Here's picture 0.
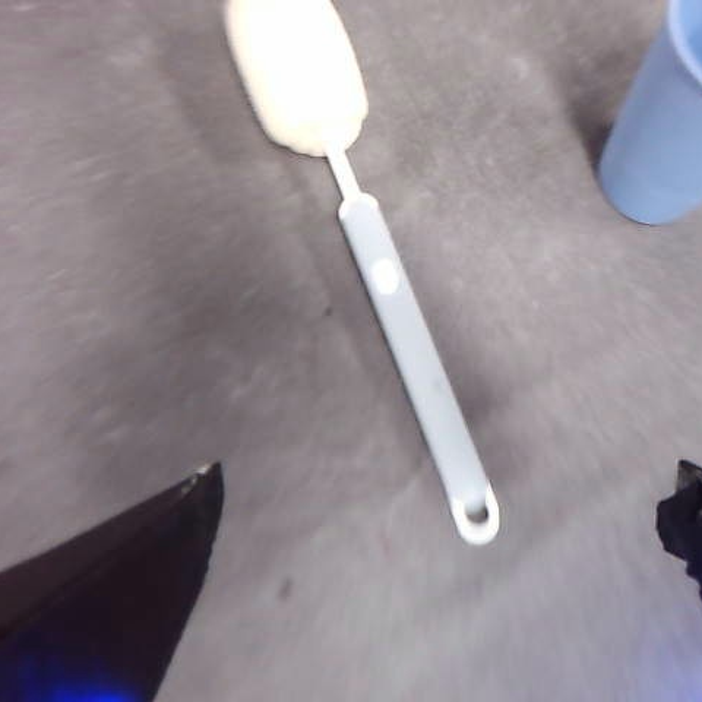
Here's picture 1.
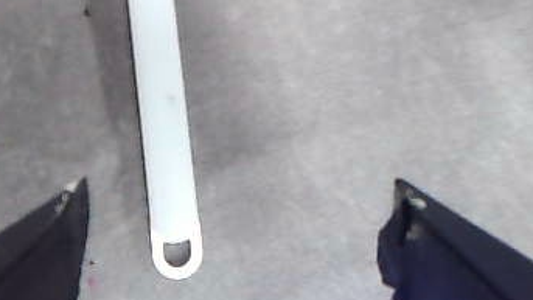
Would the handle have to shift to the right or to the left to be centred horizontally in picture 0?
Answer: left
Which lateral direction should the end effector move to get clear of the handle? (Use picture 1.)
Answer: right
